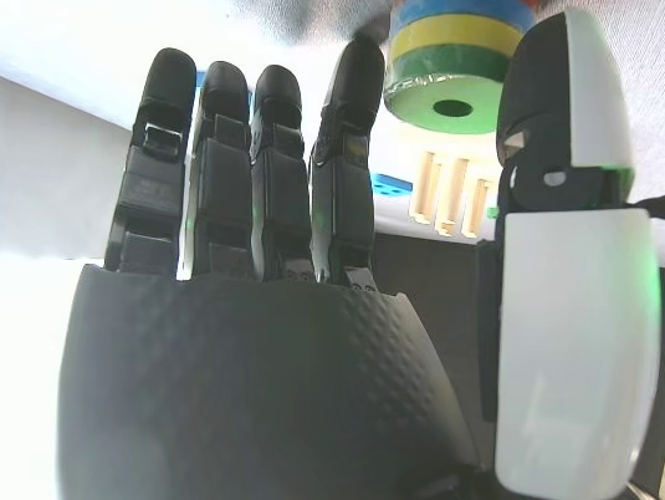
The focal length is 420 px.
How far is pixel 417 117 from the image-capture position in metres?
0.132

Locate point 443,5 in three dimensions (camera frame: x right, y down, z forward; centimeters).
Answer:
(3.0, -6.7, 11.4)

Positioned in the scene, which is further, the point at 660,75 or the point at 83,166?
the point at 83,166

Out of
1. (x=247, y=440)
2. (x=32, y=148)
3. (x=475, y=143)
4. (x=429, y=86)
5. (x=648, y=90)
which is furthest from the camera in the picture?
(x=32, y=148)

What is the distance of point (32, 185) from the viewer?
1.134 ft

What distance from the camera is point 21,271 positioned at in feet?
1.159

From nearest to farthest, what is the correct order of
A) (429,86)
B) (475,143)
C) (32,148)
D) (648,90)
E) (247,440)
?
(247,440), (429,86), (648,90), (475,143), (32,148)

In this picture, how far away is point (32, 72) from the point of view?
283mm

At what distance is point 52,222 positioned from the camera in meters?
0.367

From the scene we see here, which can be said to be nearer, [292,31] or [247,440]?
[247,440]

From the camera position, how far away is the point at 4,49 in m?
0.252

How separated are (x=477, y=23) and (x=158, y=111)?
0.285 feet

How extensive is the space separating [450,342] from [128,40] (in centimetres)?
78.1

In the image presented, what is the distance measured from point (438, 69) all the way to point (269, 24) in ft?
0.297

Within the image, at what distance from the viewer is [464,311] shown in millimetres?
839

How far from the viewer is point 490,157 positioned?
24.9 cm

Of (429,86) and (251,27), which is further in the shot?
(251,27)

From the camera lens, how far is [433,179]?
254 mm

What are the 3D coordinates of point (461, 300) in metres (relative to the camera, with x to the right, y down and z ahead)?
(0.269, 0.105, 0.842)

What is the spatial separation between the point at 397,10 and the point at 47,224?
35.5 cm

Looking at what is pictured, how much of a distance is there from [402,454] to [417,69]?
0.099 meters

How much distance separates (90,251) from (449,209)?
338 mm

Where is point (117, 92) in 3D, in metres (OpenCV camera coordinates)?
(-0.147, -0.107, 0.296)
